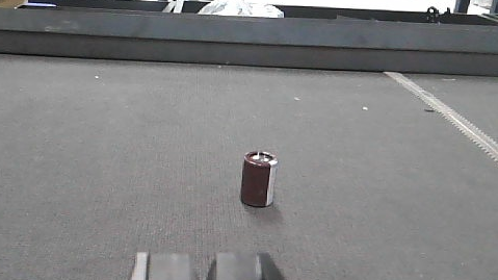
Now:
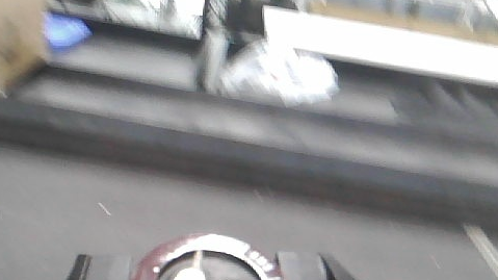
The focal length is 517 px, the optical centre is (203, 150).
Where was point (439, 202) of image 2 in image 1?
[361, 52]
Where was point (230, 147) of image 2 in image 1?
[190, 28]
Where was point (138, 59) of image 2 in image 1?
hidden
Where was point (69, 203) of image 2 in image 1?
[67, 77]
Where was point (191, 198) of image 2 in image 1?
[165, 70]
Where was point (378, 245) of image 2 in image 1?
[315, 82]
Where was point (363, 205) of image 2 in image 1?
[303, 65]
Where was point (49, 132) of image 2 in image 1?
[42, 34]
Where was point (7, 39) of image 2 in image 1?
out of view
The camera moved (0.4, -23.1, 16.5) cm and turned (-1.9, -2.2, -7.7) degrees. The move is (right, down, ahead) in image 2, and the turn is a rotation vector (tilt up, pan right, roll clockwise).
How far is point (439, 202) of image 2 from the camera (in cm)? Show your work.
Same point in image 1: (361, 52)
Lens distortion: small
With the camera's turn undone = (361, 52) rotated by (1.9, 2.2, 7.7) degrees = (397, 57)
Disparity in y = 57 - 202 = -145 px
Pixels from centre = 57 - 150 = -93 px
Depth = (focal length * move down - pixels from centre * move ahead) / disparity = (517 * (-23.1) - (-93) * 16.5) / (-145) = (-11942.7 - (-1534.5)) / (-145) = -10408.2 / (-145) = 71.8 cm
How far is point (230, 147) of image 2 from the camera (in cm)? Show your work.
Same point in image 1: (190, 28)
Lens distortion: small
With the camera's turn undone = (190, 28) rotated by (1.9, 2.2, 7.7) degrees = (228, 10)
Disparity in y = 10 - 147 = -137 px
Pixels from centre = 10 - 150 = -140 px
Depth = (focal length * move down - pixels from centre * move ahead) / disparity = (517 * (-23.1) - (-140) * 16.5) / (-137) = (-11942.7 - (-2310)) / (-137) = -9632.7 / (-137) = 70.3 cm
